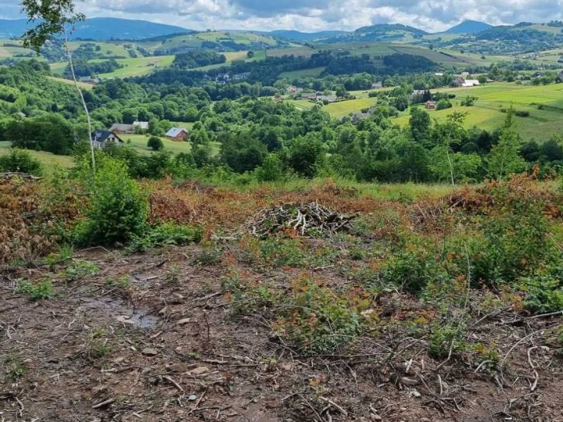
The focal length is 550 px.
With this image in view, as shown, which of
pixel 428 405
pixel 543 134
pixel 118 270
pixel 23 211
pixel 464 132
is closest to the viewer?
pixel 428 405

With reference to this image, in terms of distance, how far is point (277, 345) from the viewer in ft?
19.2

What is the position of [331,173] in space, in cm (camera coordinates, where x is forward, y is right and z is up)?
(2482, 233, 172)

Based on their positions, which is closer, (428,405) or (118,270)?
(428,405)

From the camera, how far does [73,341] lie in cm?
618

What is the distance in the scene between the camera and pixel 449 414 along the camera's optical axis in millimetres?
4449

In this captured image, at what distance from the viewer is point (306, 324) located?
5982mm

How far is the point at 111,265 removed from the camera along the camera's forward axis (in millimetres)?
9016

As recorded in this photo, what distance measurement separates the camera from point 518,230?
7.57 meters

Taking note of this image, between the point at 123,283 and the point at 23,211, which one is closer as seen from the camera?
the point at 123,283

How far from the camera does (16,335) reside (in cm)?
642

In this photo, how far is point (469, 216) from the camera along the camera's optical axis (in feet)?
40.8

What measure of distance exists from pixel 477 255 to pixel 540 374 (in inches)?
115

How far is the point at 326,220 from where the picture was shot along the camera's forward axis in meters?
12.1

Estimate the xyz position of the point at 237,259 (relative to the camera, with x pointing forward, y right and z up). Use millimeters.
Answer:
(9046, -681, -748)

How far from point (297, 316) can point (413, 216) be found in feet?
22.9

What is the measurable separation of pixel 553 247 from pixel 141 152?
34728 millimetres

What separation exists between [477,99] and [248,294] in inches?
2924

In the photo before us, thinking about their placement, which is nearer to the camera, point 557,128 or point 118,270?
point 118,270

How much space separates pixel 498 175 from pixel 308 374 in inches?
460

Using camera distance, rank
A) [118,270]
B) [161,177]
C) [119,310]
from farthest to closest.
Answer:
[161,177]
[118,270]
[119,310]

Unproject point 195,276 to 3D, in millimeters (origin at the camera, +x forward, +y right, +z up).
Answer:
(8317, -1234, -929)

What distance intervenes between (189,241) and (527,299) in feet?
19.6
